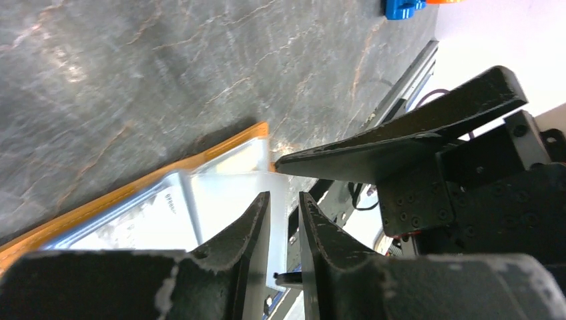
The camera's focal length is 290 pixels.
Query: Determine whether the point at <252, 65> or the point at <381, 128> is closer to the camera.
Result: the point at <381, 128>
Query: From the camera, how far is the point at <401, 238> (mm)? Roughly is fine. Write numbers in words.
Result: one hundred eighty-one millimetres
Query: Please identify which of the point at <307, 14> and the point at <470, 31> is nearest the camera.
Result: the point at <307, 14>
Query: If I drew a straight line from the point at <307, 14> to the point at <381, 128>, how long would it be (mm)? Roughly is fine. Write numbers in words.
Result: one hundred eighteen millimetres
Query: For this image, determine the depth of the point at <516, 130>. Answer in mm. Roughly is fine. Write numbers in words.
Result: one hundred thirty-eight millimetres
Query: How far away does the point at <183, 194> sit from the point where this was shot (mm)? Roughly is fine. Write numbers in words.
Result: one hundred sixty-seven millimetres
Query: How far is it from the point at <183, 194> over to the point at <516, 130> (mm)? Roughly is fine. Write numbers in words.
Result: one hundred seventy-six millimetres
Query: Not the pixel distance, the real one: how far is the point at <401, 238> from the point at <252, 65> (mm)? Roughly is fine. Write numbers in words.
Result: one hundred forty-six millimetres
